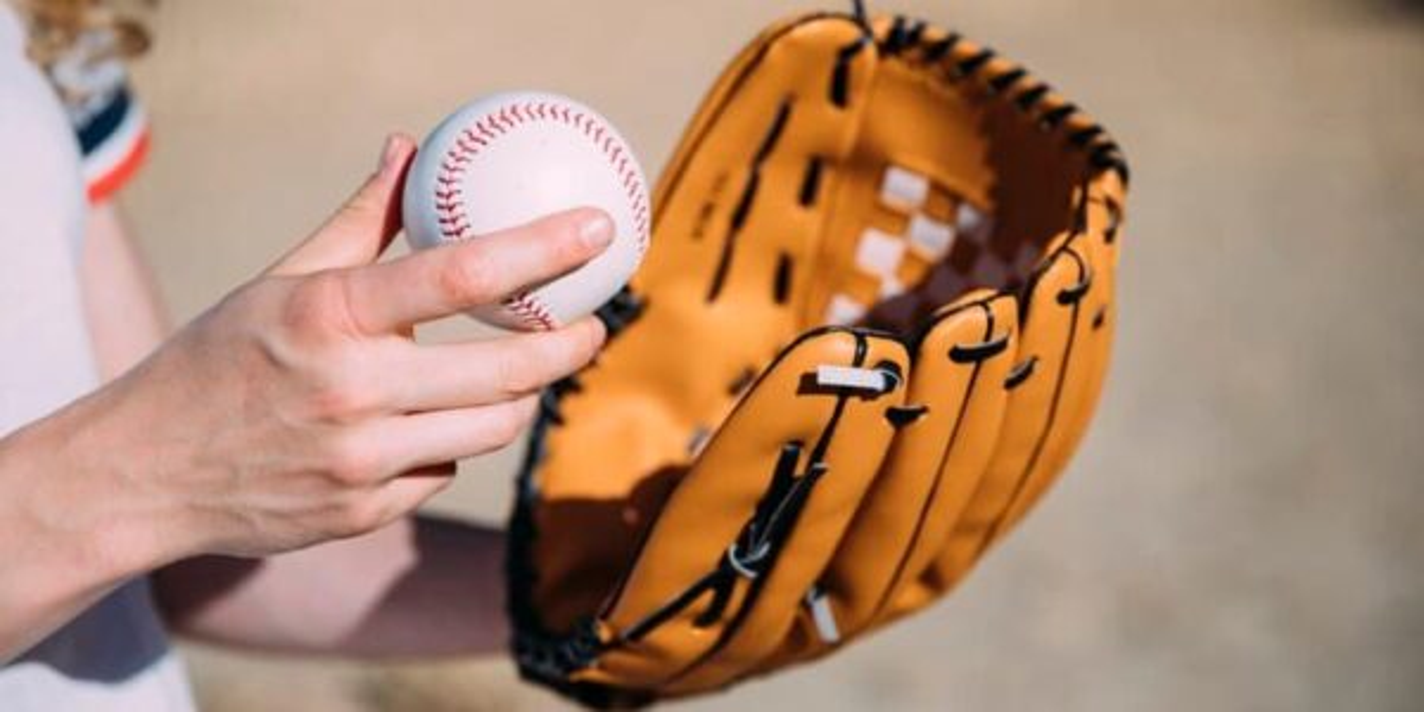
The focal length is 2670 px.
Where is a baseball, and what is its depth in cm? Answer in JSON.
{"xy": [525, 188], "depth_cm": 79.8}
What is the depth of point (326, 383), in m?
0.685
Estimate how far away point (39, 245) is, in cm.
80.9
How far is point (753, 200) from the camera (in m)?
0.978
